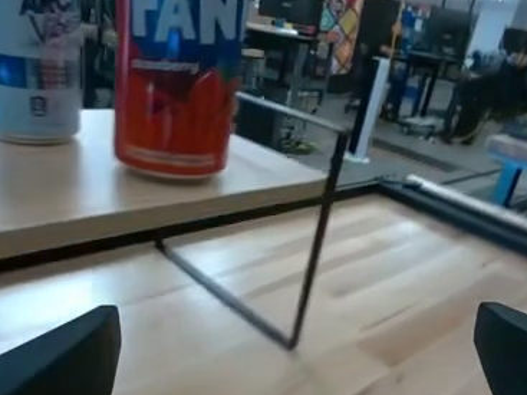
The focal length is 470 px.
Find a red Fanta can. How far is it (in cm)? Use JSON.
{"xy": [181, 20], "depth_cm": 21.5}
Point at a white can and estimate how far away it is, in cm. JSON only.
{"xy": [28, 16], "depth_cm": 24.6}
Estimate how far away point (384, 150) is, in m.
4.569
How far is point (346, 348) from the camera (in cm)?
39.3
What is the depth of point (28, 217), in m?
0.195
